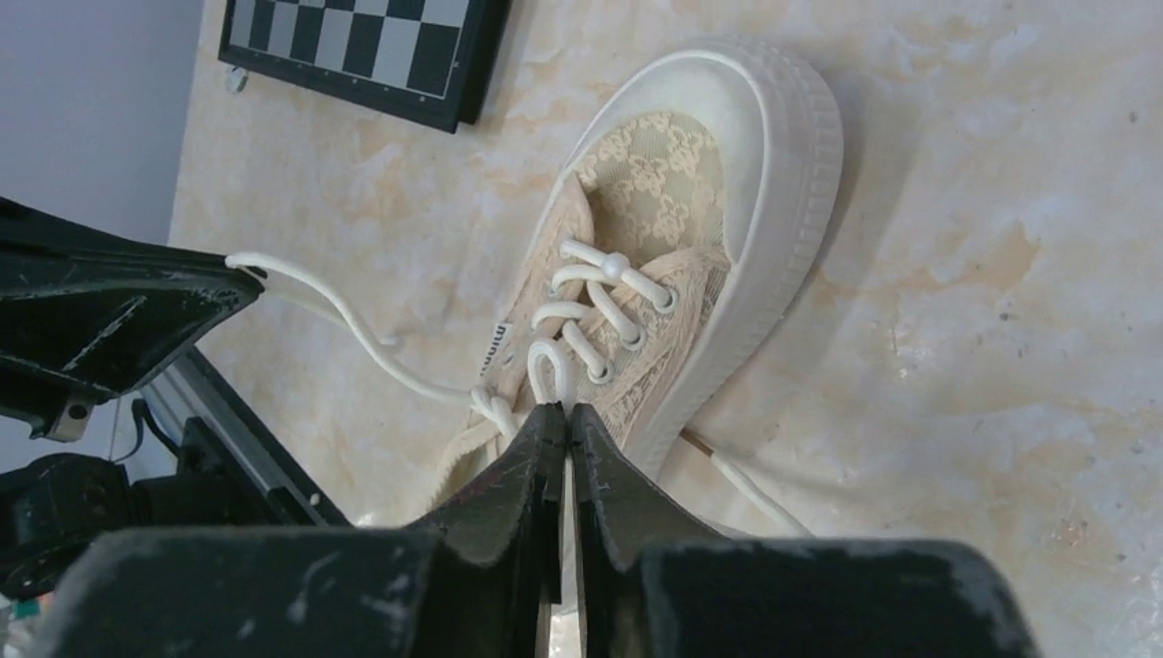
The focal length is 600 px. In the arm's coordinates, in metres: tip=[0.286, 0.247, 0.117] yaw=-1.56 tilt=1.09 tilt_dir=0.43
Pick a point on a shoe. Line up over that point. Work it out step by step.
Shoe: at (685, 222)
Where the gripper would land: (707, 404)
Error right in the image ≈ 0.001 m
Error up in the image ≈ 0.062 m
Image right, in the arm's axes = (cos(yaw), sin(yaw)) = (cos(-1.56), sin(-1.56)) = (0.011, -1.000)
Image up, in the arm's axes = (-sin(yaw), cos(yaw)) = (1.000, 0.011)
Move = error right × image right + error up × image up = 0.001 × (0.011, -1.000) + 0.062 × (1.000, 0.011) = (0.062, 0.000) m
New position = tip + move = (0.286, 0.247) + (0.062, 0.000) = (0.348, 0.247) m
Distance to move = √(0.062² + 0.000²) = 0.062 m
Lined up to begin with (within 0.02 m)? 0.062 ≥ 0.02, so no
